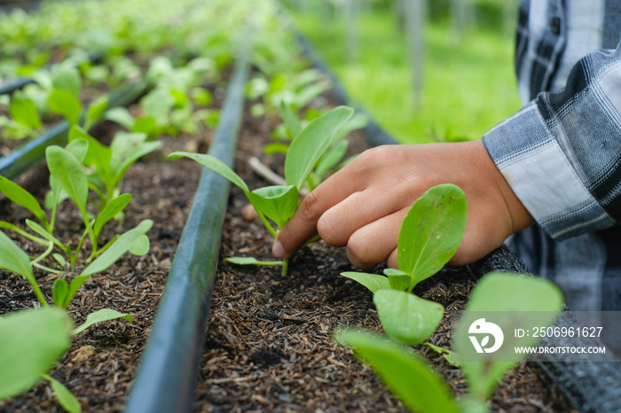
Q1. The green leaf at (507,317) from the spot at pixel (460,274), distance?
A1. 0.128m.

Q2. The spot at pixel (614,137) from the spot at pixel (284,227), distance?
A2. 0.207m.

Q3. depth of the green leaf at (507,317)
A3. 0.323m.

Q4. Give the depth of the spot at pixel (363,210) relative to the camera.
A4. 0.423m.

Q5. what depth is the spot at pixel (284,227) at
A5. 0.458m.

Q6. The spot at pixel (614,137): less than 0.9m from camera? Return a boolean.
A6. True

